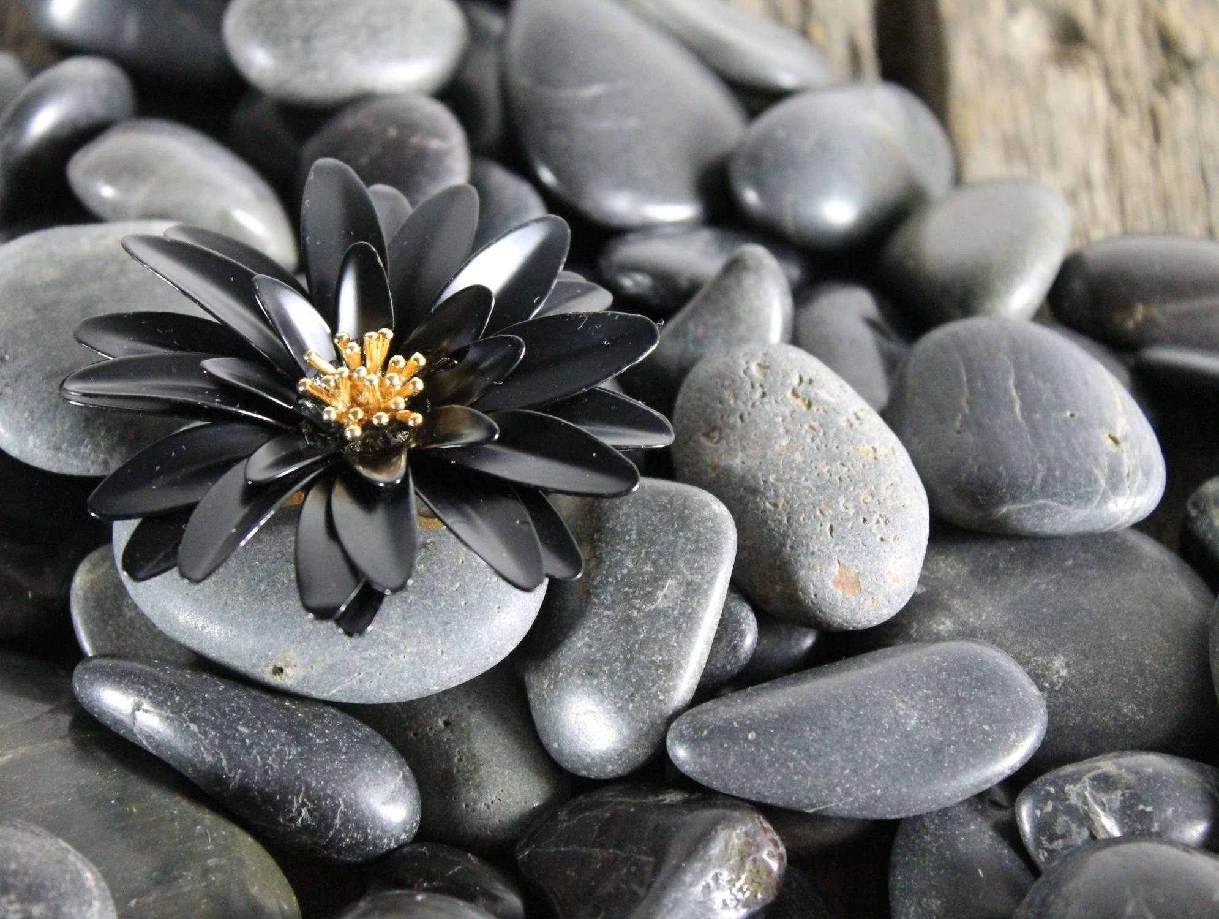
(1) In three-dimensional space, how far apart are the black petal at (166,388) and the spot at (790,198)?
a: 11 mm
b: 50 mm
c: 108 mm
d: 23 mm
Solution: c
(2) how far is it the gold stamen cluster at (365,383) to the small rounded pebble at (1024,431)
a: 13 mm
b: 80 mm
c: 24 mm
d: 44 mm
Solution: b
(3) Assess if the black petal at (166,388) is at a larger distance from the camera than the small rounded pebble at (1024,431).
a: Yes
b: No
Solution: b
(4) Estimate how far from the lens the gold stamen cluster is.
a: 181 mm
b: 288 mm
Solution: a
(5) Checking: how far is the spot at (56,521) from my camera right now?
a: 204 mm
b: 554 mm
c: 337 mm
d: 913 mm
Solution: a
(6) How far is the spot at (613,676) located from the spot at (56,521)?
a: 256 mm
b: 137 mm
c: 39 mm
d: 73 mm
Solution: d
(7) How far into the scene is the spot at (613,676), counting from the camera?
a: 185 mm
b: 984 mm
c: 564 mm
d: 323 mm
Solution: a
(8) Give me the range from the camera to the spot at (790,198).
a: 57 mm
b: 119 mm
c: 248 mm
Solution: c
